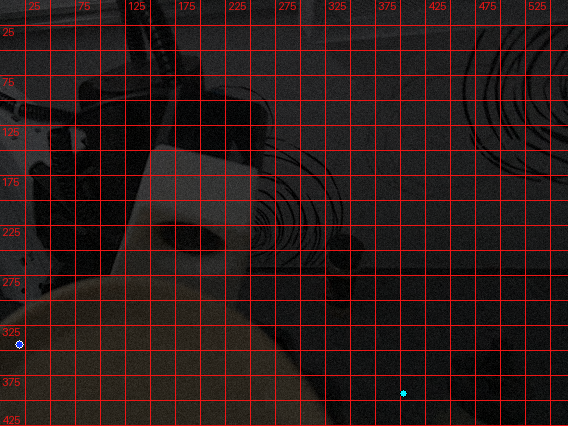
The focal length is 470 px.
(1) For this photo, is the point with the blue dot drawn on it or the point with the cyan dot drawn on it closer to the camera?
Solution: The point with the blue dot drawn on it.
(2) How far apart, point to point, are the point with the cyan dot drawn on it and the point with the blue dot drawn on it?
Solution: Around 60 cm.
